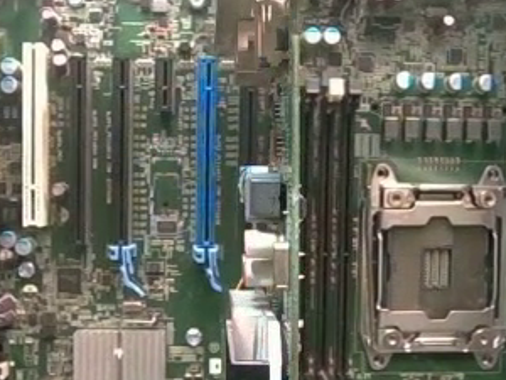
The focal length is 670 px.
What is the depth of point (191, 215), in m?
0.328
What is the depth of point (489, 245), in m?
0.333
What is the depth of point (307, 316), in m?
0.330
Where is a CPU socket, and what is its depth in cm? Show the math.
Pixel: (436, 240)
Edge pixels: (433, 353), (436, 184)
Size in the image = sqrt((436 - 433)**2 + (353 - 184)**2) = 169 px
Physical size ~ 8.5 cm
Depth = focal length * physical size / size in the image = 670 * 8.5 / 169 = 33.7 cm
